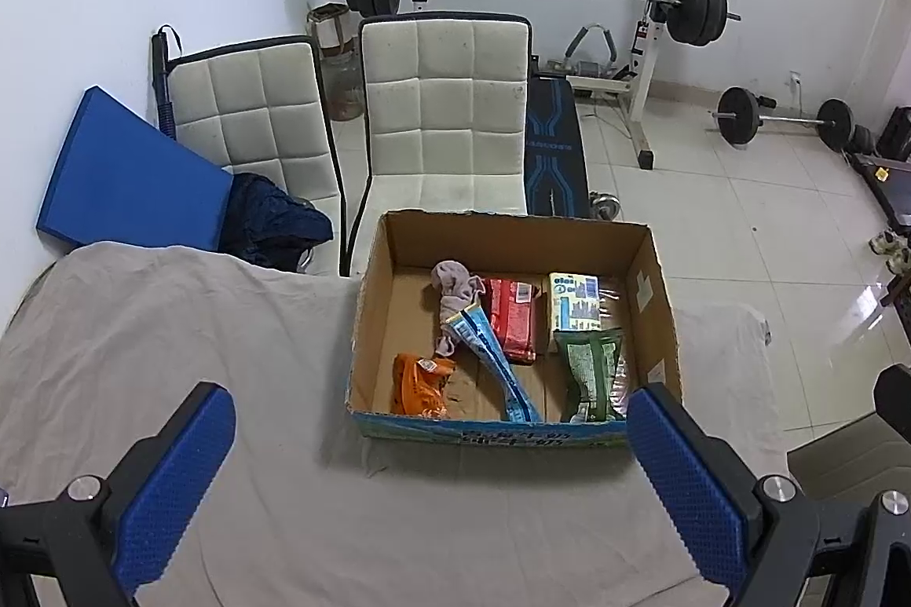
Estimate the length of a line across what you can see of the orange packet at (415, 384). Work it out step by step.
Actual span: about 5.6 cm
Opposite edges: (393, 383), (445, 387)
Span in pixels = sqrt((445 - 393)^2 + (387 - 383)^2) = 52 px
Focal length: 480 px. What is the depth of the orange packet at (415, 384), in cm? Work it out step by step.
Depth = focal length * actual span / span in pixels = 480 * 5.6 / 52 = 51.7 cm
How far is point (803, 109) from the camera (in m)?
2.005
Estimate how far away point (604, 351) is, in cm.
48.2
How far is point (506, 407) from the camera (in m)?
0.503
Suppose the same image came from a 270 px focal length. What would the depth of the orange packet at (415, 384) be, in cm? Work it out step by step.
Depth = focal length * actual span / span in pixels = 270 * 5.6 / 52 = 29.1 cm
